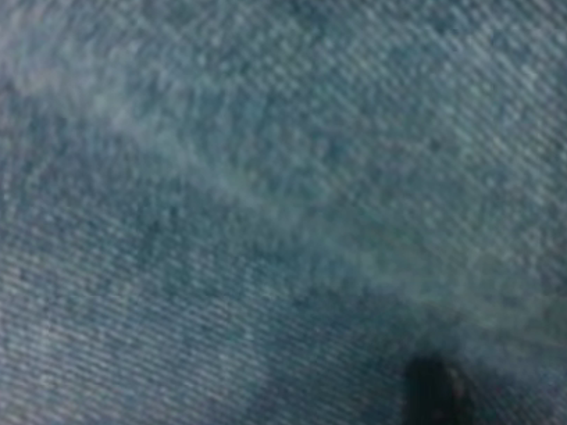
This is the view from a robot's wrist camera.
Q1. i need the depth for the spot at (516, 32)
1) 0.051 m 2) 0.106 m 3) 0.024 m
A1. 2

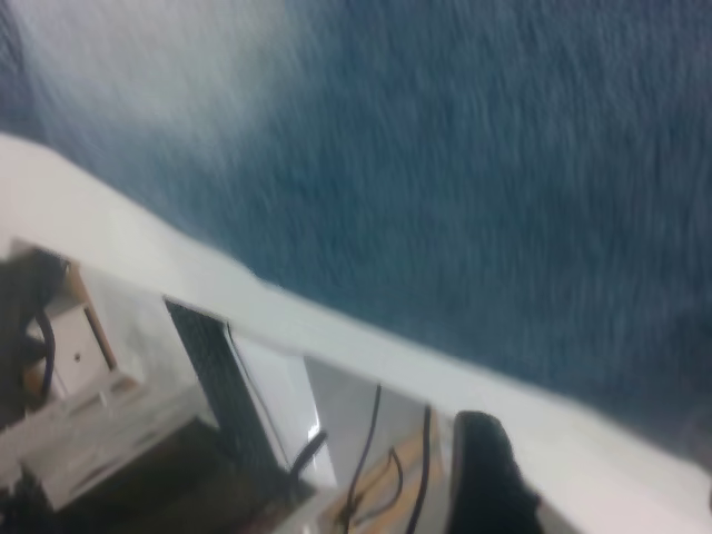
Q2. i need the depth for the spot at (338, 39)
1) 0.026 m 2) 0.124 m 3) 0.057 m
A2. 2

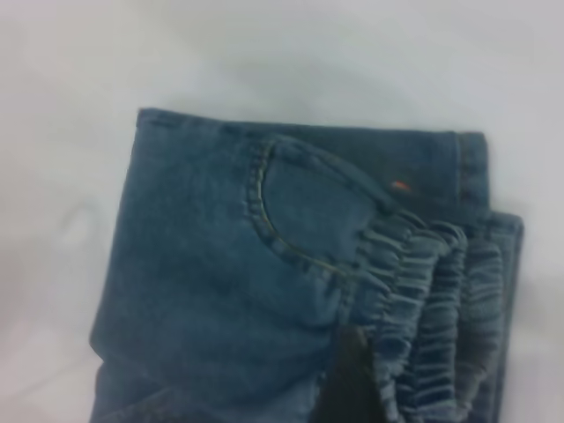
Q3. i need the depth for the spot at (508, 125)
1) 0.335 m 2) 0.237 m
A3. 1

